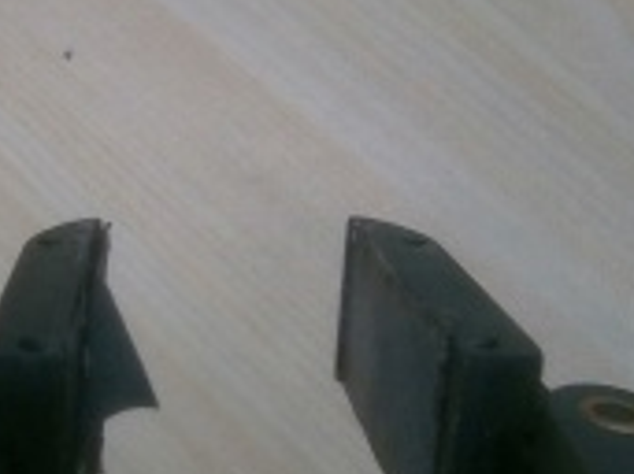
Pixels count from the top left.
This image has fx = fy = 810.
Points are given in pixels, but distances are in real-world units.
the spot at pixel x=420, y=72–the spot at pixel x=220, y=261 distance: 6 cm.
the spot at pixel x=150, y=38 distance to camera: 18 cm.
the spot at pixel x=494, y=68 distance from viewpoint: 18 cm.
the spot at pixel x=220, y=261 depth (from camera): 16 cm.
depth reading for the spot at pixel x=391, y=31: 18 cm.
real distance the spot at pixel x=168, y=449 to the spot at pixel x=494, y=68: 10 cm.
